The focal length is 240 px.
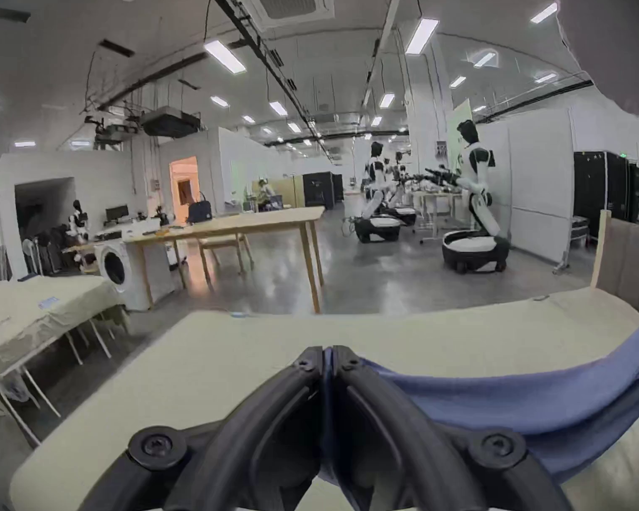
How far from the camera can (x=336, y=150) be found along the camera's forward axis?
7.536m

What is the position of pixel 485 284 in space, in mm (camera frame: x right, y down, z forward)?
(1499, 280, 1815)

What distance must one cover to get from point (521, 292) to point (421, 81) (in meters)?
5.325

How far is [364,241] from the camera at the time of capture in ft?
11.913

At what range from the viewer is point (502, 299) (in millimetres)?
1524

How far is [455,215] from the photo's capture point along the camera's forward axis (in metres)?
4.030

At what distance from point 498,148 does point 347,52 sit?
5375mm

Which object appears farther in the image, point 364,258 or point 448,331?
point 364,258

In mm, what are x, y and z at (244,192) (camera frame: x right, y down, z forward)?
(-2441, -2027, 7314)

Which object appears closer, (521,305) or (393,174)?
(521,305)

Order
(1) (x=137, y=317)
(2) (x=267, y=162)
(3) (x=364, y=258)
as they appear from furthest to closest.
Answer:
1. (2) (x=267, y=162)
2. (3) (x=364, y=258)
3. (1) (x=137, y=317)

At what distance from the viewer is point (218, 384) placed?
1.824 feet

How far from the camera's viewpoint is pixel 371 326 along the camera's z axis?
0.782 metres

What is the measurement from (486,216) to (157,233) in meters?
3.076

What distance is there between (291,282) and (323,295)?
505 millimetres

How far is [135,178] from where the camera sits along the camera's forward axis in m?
5.548

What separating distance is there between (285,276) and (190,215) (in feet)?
4.062

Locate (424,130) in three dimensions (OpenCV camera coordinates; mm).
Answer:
(2454, -2917, 4739)

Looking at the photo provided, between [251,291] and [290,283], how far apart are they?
41.7 cm

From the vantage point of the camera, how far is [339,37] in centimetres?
445.3

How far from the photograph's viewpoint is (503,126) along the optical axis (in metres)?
2.219

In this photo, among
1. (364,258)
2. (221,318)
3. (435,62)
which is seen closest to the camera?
(221,318)

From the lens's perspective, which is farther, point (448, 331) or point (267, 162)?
point (267, 162)
